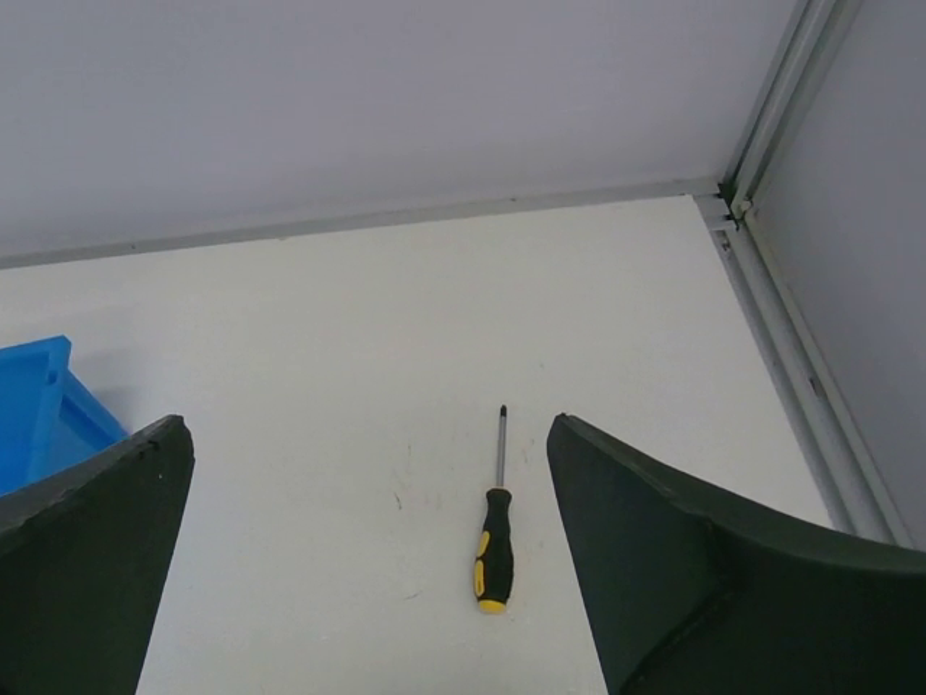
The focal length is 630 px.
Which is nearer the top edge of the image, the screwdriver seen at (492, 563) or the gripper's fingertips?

the gripper's fingertips

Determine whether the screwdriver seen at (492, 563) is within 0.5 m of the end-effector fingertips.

yep

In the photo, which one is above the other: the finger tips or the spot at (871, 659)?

the finger tips

